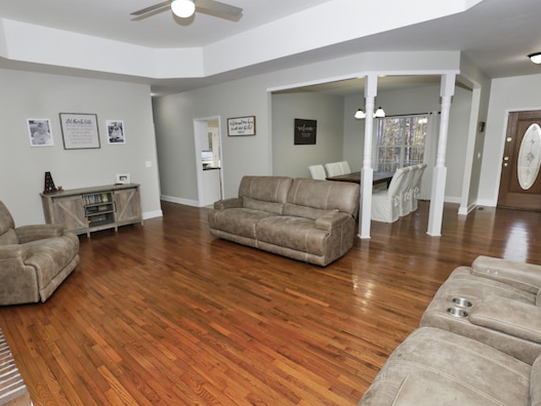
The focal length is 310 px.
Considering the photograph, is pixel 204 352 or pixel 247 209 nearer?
pixel 204 352

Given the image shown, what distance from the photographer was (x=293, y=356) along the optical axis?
2.21 m

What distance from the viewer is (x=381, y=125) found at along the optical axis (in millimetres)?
8302

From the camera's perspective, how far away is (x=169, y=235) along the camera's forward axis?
16.8 ft

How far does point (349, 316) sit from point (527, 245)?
3358 millimetres

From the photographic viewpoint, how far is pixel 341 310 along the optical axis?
283 cm

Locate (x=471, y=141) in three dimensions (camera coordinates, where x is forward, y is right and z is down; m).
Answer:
(6.10, 3.70, -1.12)

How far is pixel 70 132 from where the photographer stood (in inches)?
201

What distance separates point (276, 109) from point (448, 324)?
5.65m

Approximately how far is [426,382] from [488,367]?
384 mm

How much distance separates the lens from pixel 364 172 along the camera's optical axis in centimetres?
476

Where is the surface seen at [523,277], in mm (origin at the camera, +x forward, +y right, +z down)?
(2167, 1643, 487)

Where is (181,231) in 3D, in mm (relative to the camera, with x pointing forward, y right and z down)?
(5347, -1542, 488)

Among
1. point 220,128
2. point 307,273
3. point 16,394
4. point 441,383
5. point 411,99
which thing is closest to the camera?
point 441,383

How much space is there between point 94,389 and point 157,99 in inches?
282

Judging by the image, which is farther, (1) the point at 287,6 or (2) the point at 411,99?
(2) the point at 411,99

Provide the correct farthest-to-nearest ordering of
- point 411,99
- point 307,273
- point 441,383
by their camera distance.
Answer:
point 411,99 → point 307,273 → point 441,383

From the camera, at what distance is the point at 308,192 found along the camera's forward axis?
4.53 metres

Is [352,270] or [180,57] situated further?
[180,57]

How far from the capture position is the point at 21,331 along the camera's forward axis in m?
2.44

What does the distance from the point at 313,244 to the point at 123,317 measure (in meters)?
2.10

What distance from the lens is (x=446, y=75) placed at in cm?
466

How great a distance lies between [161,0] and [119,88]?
2.66 metres
